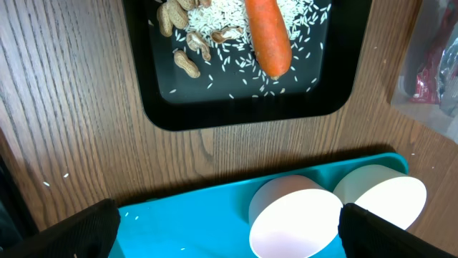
Query: Which sits nearest the claw tips: the carrot or the big teal serving tray at pixel (189, 224)? Answer in a sentence.
Result: Given the carrot and the big teal serving tray at pixel (189, 224), the closer one to the gripper is the carrot.
Query: how far r the fingers from the shallow black rectangular tray at pixel (202, 107)
Answer in a sentence.
Result: The shallow black rectangular tray at pixel (202, 107) is located 147 mm from the end effector's fingertips.
Query: How far does the arm still need to advance before the fingertips are even with the white bowl at pixel (387, 192)? Answer in a sentence.
Result: The approach-axis offset between the TCP and the white bowl at pixel (387, 192) is 149 mm.
Query: Is the white bowl at pixel (387, 192) located on the left relative to the gripper in this image?
Result: no
